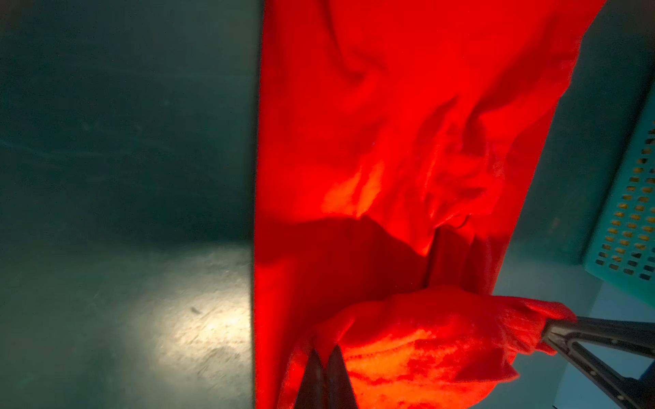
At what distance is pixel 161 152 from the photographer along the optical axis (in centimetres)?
9.4

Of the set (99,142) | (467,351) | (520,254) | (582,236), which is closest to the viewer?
(99,142)

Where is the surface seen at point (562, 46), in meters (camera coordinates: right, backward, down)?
(0.166, -0.161, -0.108)

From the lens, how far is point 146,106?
3.47 inches

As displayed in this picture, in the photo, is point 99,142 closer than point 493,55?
Yes

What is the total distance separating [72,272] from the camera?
9.1 cm

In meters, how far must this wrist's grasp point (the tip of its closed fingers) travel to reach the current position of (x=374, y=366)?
0.053

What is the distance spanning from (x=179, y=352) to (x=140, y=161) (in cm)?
9.1

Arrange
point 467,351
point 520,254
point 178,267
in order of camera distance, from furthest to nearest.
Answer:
1. point 520,254
2. point 467,351
3. point 178,267

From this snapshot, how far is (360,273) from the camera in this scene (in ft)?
0.479

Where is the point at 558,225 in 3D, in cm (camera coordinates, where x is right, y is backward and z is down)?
(28.7, -28.0, 1.7)

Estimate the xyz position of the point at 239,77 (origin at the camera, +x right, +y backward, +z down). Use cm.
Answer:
(-3.7, -9.8, -5.4)

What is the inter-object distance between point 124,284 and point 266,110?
0.095 metres

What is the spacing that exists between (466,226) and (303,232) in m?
0.126

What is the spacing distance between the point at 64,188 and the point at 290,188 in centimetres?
8.5

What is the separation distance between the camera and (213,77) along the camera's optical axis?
9.5cm

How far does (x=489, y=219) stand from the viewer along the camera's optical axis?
184 millimetres

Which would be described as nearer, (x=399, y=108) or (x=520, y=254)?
(x=399, y=108)

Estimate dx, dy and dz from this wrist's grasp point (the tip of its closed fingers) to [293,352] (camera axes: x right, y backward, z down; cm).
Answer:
(-1.5, -2.3, 1.7)

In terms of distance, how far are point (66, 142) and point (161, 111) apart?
3.2cm

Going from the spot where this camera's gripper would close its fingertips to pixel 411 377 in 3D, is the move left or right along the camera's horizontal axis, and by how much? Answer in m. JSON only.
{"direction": "right", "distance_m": 0.053}

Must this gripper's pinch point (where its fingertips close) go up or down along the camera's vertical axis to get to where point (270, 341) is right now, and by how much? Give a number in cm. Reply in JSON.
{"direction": "down", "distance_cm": 2.1}

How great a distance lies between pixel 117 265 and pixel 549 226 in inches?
15.39

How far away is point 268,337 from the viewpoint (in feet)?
0.436

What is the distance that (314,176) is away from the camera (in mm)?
119

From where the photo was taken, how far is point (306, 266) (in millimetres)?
132

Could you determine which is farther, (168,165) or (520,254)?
(520,254)
